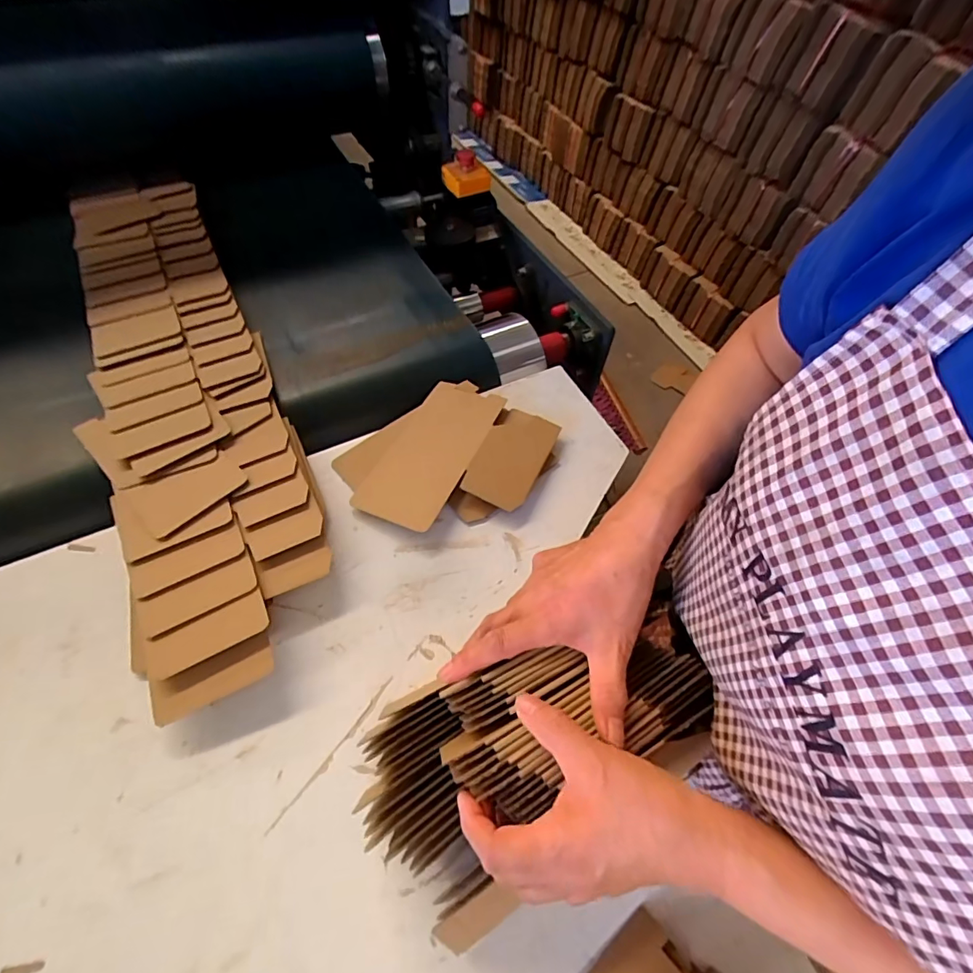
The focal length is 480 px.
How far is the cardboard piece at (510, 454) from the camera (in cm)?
65.3
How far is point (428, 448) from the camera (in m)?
0.644
